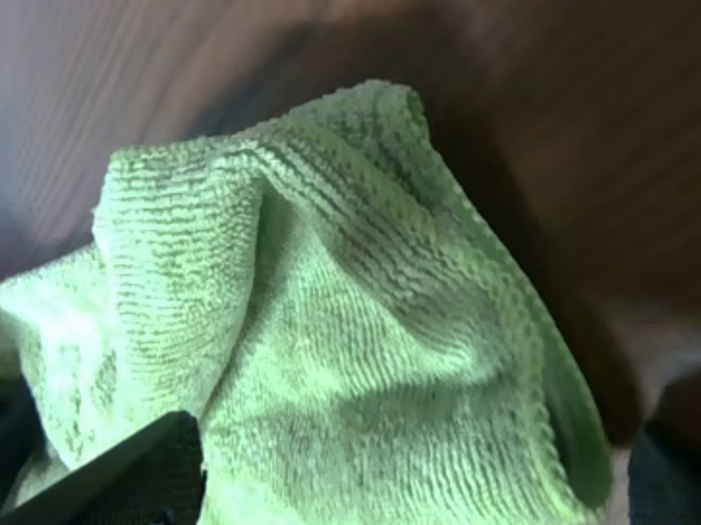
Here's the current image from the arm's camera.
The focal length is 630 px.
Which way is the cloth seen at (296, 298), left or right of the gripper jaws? left
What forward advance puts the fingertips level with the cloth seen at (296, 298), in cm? 4.4
